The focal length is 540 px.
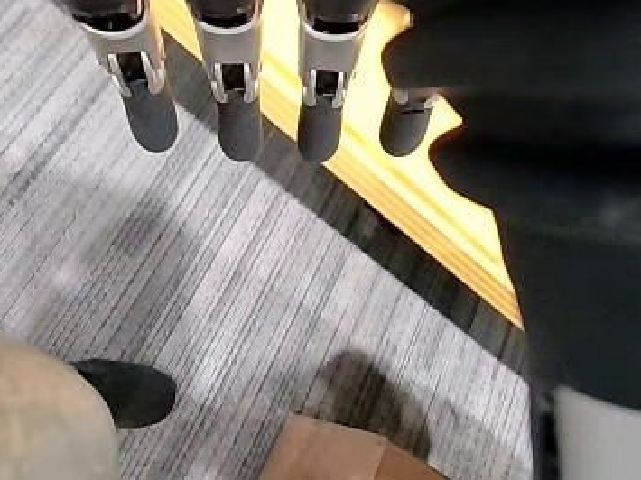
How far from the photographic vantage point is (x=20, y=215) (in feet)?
1.765

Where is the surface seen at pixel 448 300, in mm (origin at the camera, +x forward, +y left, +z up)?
(804, -185, -88)

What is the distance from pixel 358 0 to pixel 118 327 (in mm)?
536

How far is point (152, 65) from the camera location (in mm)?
137

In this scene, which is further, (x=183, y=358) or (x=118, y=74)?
(x=183, y=358)

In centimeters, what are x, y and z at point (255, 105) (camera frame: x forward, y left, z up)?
(17.7, 2.1, 4.4)

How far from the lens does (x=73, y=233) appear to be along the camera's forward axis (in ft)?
1.838

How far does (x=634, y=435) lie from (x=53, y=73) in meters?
0.633

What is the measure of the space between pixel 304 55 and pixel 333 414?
1.976 feet

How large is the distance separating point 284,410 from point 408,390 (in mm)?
187

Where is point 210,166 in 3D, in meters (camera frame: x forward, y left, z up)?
(0.647, 0.133, 0.088)

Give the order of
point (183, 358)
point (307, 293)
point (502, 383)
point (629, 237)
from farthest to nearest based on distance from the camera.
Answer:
point (502, 383) → point (307, 293) → point (183, 358) → point (629, 237)

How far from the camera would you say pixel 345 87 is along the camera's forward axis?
6.09 inches

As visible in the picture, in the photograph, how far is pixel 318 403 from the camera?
676 mm

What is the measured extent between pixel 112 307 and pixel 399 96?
0.504 metres

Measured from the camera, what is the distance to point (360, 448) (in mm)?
517

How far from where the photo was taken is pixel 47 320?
537 millimetres

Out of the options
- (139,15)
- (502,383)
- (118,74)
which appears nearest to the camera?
(139,15)

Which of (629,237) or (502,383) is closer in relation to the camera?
(629,237)

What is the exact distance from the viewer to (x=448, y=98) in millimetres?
65

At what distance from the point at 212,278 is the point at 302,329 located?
13.2 cm

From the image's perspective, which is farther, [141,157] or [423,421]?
[423,421]

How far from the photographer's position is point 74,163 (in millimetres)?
570
